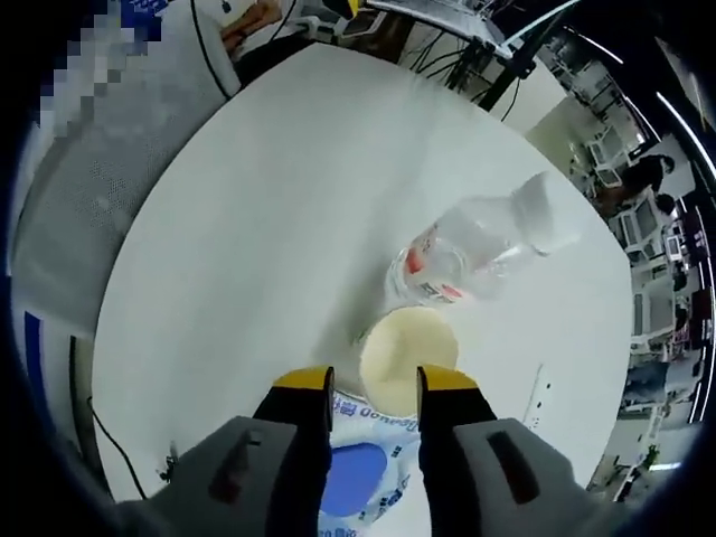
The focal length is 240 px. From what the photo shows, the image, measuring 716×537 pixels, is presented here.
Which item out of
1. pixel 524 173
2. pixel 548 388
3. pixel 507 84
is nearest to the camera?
pixel 548 388

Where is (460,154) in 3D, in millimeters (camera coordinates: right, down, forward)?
(133, -158, 312)

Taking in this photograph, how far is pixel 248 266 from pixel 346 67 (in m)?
0.38

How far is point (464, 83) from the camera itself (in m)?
1.78

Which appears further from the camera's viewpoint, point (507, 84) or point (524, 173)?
point (507, 84)

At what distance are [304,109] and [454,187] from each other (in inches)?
9.13

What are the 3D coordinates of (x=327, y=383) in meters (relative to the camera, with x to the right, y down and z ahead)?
(-0.019, 0.053, 0.091)

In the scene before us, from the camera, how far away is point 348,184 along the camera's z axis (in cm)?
25.0

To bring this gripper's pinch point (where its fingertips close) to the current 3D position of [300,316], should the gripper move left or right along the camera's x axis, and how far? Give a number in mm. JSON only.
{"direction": "left", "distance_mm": 75}

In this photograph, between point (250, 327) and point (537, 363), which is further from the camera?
point (537, 363)

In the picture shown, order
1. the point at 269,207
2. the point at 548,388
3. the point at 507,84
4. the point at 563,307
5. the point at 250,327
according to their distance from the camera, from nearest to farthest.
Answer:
the point at 250,327 < the point at 269,207 < the point at 548,388 < the point at 563,307 < the point at 507,84

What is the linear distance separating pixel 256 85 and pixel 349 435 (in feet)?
1.57

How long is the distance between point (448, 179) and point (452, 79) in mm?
1340

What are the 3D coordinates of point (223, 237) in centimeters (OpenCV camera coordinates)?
(-14.7, -2.2, 20.2)

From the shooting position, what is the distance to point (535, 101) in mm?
1144

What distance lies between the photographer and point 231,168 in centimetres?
22.2

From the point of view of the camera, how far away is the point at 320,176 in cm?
24.5

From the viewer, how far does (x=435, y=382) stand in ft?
0.29

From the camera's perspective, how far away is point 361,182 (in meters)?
0.26

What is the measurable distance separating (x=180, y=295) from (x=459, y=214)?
9.77 inches

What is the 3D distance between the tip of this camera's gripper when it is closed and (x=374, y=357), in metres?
0.01

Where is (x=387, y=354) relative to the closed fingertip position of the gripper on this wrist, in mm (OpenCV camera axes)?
(-1, 1, 8)

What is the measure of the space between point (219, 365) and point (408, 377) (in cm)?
16.8

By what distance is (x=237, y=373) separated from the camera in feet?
0.56

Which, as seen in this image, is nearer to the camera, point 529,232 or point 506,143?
point 529,232

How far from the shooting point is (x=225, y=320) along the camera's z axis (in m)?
0.18

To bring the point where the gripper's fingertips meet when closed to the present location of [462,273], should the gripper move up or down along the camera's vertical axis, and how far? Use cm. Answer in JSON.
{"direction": "up", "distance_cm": 4.9}
